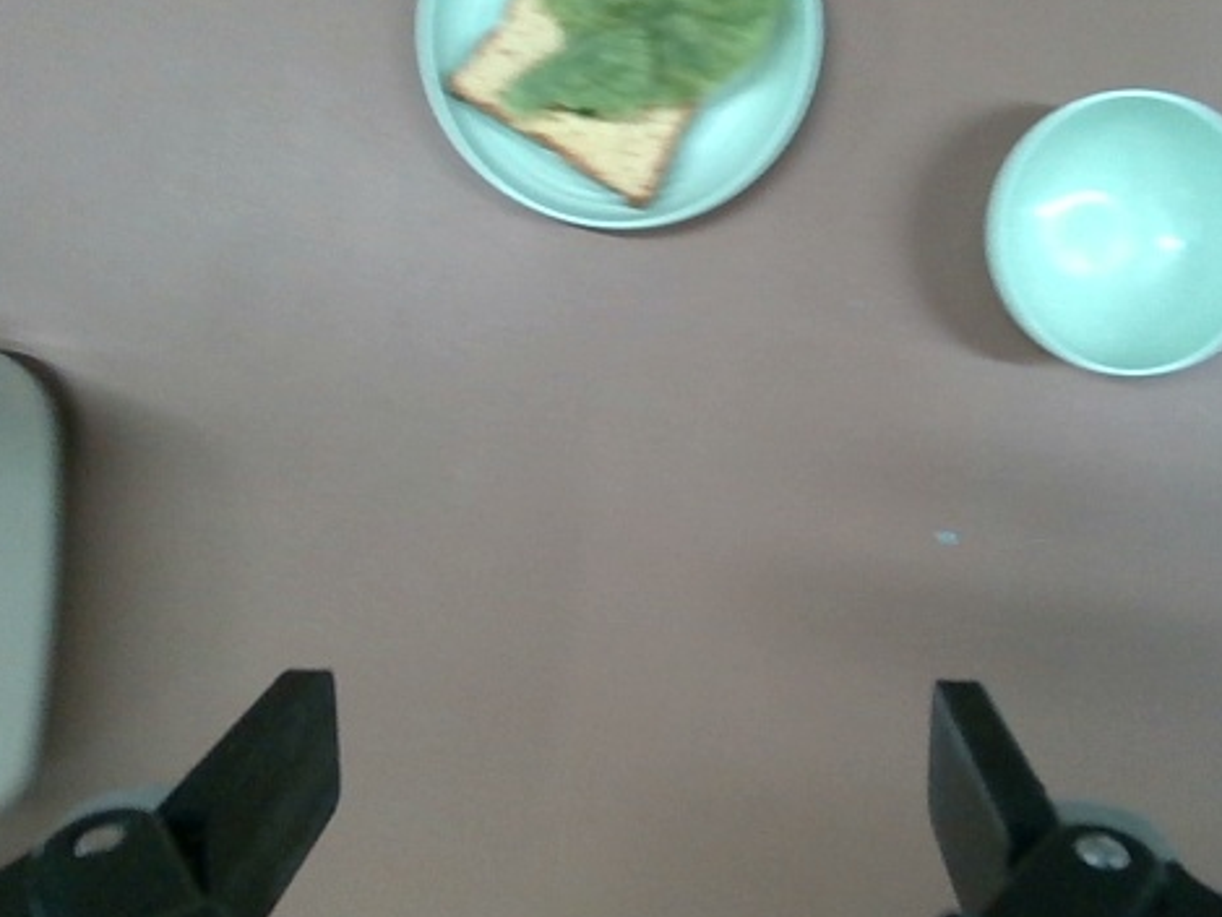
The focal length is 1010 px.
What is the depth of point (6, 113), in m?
0.534
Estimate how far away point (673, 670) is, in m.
0.538
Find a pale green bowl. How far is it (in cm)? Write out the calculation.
Position in the image: (1134, 217)
Edge pixels: (1134, 92), (1134, 373)
Size in pixels = 373 - 92 = 281 px
True size ~ 13.7 cm
Distance from the camera = focal length * true size / size in pixels = 1010 * 13.7 / 281 = 49.2 cm
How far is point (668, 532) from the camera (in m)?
0.536
